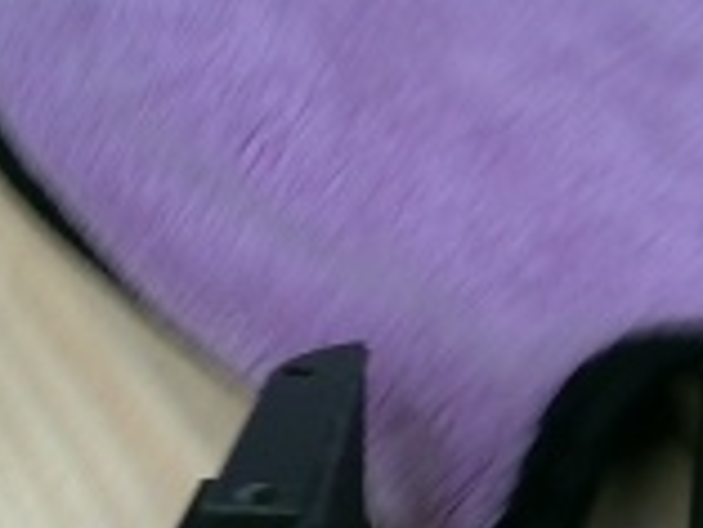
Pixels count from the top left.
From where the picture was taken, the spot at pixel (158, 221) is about 7 inches away.
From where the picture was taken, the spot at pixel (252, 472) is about 3 inches away.
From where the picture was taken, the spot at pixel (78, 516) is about 5 inches away.
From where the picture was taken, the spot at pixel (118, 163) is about 7 inches away.
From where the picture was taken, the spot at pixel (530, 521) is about 4 inches away.
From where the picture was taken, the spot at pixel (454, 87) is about 7 inches away.
